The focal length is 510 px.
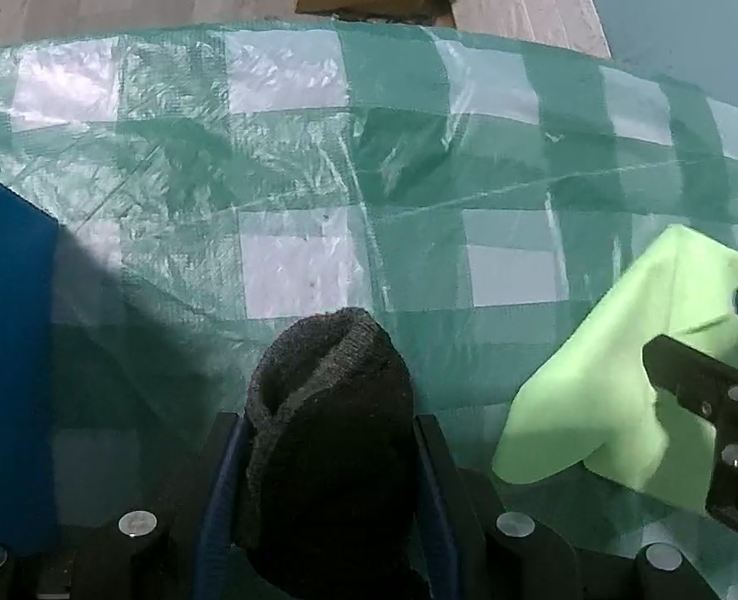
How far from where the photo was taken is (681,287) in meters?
0.165

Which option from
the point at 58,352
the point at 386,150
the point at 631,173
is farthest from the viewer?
the point at 631,173

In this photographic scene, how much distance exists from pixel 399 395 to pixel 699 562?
0.583ft

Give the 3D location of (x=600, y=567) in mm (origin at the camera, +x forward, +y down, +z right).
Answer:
(72, 45, 40)

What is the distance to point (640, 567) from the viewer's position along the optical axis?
0.066m

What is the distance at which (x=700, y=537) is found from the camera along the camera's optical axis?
0.169 m

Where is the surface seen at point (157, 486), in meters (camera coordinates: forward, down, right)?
(0.127, 0.052, -0.058)

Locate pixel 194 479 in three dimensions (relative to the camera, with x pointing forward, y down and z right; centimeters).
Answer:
(8.7, 3.4, -3.2)

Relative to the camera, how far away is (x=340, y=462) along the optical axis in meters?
0.105

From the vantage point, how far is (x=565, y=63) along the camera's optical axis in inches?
6.56

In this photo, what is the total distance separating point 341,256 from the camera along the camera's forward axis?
14.3cm

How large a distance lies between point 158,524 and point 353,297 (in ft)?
0.278

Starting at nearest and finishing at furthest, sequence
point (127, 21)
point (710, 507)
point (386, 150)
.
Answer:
1. point (710, 507)
2. point (386, 150)
3. point (127, 21)

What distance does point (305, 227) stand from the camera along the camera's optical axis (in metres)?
0.141

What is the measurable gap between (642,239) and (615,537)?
4.29 inches

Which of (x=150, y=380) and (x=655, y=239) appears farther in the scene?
(x=655, y=239)

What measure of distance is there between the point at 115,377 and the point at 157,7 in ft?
3.207

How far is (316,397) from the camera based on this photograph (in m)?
0.107

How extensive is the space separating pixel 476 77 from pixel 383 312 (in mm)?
85

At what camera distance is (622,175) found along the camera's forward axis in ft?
0.552

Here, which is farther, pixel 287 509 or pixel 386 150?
pixel 386 150

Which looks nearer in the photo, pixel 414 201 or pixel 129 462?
pixel 129 462

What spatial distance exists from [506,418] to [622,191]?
3.63 inches
